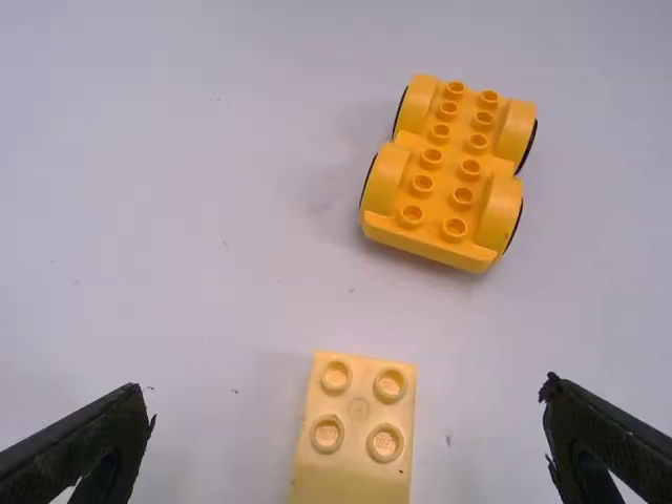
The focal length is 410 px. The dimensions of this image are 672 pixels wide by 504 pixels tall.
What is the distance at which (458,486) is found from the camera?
0.417 ft

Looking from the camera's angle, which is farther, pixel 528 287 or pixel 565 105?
pixel 565 105

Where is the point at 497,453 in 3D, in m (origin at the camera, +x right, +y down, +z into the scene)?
(0.050, 0.064, 0.133)

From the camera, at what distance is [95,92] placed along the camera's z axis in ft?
0.704

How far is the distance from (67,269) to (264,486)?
0.113 m

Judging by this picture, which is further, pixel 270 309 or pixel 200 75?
pixel 200 75

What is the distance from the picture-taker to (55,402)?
0.134m

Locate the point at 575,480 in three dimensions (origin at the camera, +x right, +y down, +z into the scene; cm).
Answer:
(4.7, 4.6, 8.3)

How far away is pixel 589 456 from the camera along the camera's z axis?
8.0 cm

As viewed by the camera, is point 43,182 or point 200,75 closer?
point 43,182

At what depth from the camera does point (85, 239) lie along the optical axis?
168mm

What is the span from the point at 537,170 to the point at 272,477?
0.582 ft

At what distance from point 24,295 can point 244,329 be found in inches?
3.34

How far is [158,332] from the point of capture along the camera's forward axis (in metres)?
0.149

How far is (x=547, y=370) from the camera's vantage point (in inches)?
5.84

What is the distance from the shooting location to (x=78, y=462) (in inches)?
2.79

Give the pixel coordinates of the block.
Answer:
(355, 446)

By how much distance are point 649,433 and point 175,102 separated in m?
0.230
